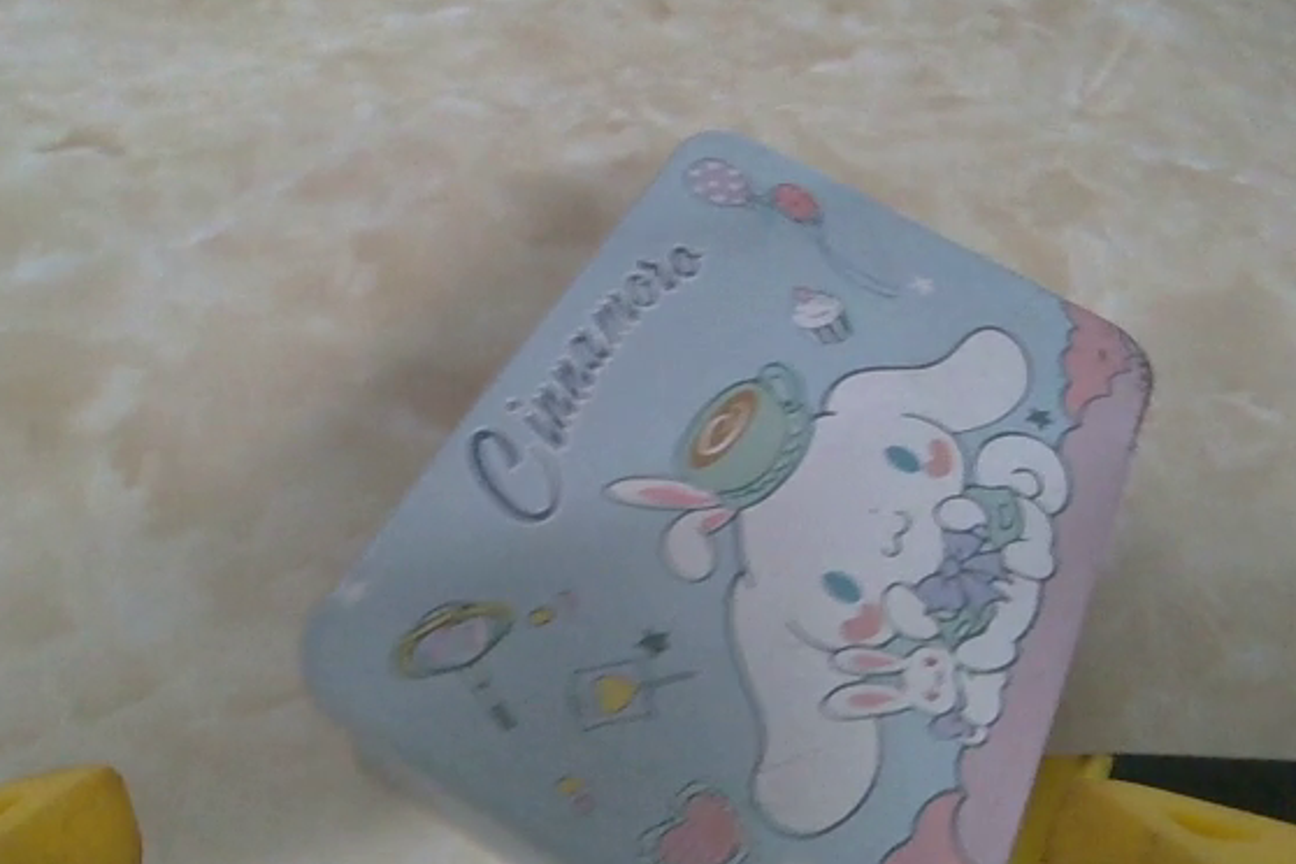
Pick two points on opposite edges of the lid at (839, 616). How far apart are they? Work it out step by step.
Physical span ≈ 12.8 cm
Endpoints: (466, 419), (1049, 728)
Span in pixels = √((1049 − 466)² + (728 − 419)²) = 660 px
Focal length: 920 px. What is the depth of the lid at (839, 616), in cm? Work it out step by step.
Distance from the camera = focal length × physical span / span in pixels = 920 × 12.8 / 660 = 17.8 cm
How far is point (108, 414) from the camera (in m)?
0.262
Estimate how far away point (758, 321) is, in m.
0.207
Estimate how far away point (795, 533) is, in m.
0.184
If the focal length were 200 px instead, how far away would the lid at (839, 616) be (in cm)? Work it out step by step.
Distance from the camera = focal length × physical span / span in pixels = 200 × 12.8 / 660 = 3.9 cm
